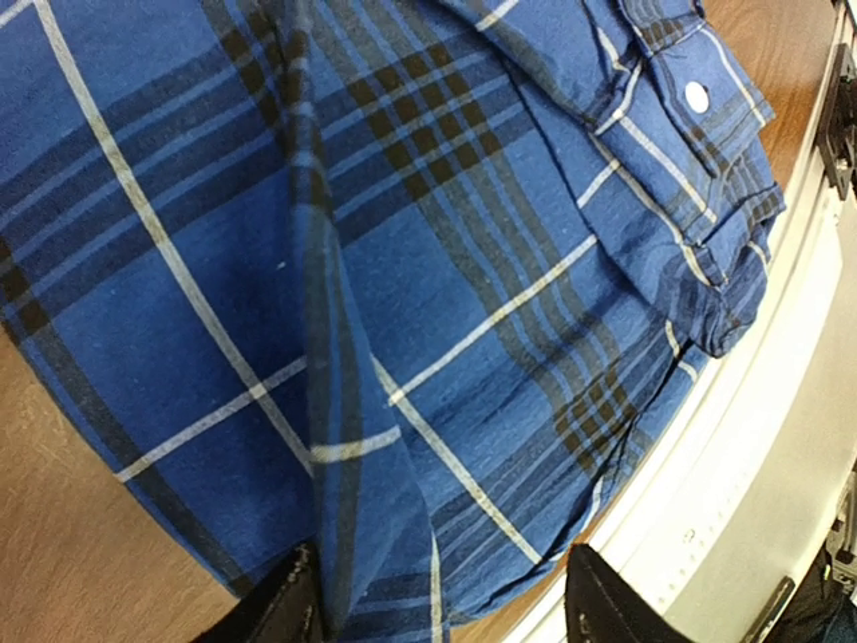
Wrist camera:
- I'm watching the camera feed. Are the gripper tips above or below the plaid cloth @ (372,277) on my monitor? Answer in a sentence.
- The gripper tips appear below the plaid cloth @ (372,277) in the image.
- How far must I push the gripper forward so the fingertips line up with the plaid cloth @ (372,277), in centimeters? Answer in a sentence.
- In the pointing direction, the distance still to close between the jaws and the plaid cloth @ (372,277) is 5.0 cm.
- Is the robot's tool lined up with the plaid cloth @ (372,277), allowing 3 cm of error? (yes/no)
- no
